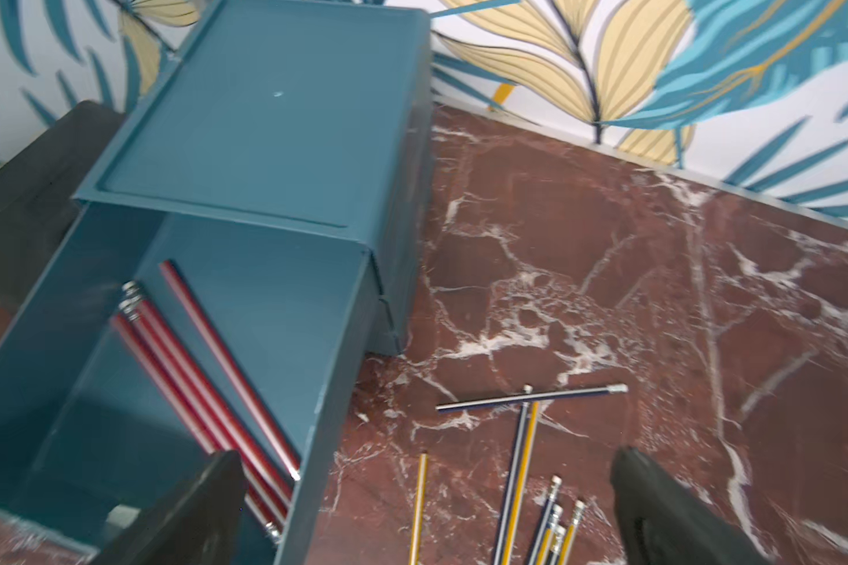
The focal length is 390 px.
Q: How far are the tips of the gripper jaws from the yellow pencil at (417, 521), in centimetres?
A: about 29.7 centimetres
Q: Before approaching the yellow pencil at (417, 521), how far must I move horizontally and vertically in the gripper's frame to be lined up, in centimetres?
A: 0.8 centimetres to the left / 26.1 centimetres down
